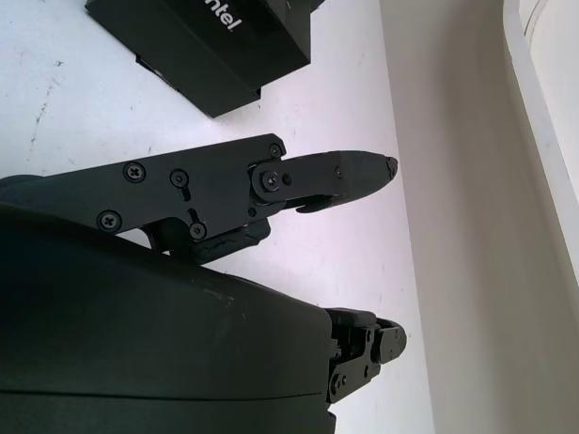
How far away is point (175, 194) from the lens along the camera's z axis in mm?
79

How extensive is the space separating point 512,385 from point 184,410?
21.84 inches

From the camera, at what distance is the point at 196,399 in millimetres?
65

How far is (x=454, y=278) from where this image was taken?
0.55m

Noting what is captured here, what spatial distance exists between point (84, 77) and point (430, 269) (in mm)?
529

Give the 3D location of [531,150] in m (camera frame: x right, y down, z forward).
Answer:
(0.347, -0.095, 0.513)

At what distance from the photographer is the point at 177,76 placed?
19.9 centimetres

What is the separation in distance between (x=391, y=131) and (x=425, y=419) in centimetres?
44.9

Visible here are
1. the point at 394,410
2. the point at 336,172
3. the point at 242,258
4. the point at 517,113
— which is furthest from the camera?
the point at 517,113

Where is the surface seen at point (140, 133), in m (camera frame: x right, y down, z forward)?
(-0.073, -0.041, 0.184)

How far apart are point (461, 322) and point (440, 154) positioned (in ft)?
0.90

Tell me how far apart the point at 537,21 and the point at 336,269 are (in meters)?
0.61

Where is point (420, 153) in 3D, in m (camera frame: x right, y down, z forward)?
(0.226, -0.110, 0.629)

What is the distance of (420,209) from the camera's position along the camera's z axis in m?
0.60

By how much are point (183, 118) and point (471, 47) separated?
622 mm

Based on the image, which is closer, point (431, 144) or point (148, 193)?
point (148, 193)

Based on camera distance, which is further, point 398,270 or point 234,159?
point 398,270

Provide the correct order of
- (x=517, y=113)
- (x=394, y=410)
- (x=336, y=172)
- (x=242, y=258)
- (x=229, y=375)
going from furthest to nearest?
(x=517, y=113) → (x=394, y=410) → (x=242, y=258) → (x=336, y=172) → (x=229, y=375)

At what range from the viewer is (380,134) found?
577 millimetres

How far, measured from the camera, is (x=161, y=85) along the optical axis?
201 mm

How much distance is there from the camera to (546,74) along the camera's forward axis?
583mm

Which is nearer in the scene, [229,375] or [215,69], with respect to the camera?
[229,375]

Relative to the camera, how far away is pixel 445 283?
552 mm
